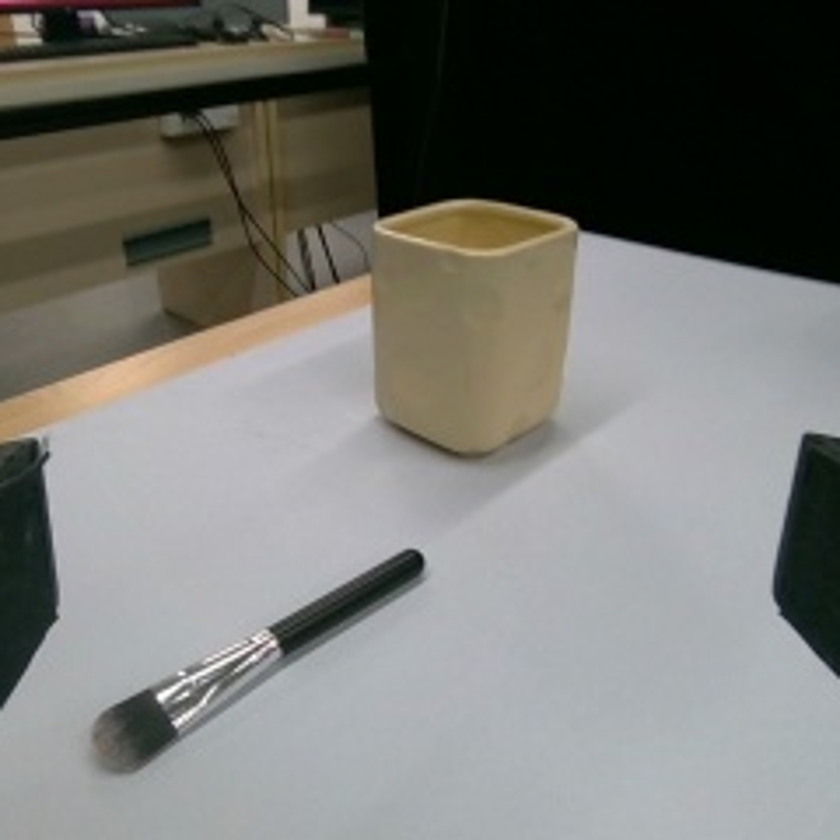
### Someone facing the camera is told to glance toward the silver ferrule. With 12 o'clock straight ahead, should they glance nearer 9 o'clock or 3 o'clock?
3 o'clock

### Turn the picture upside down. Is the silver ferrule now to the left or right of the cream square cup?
right

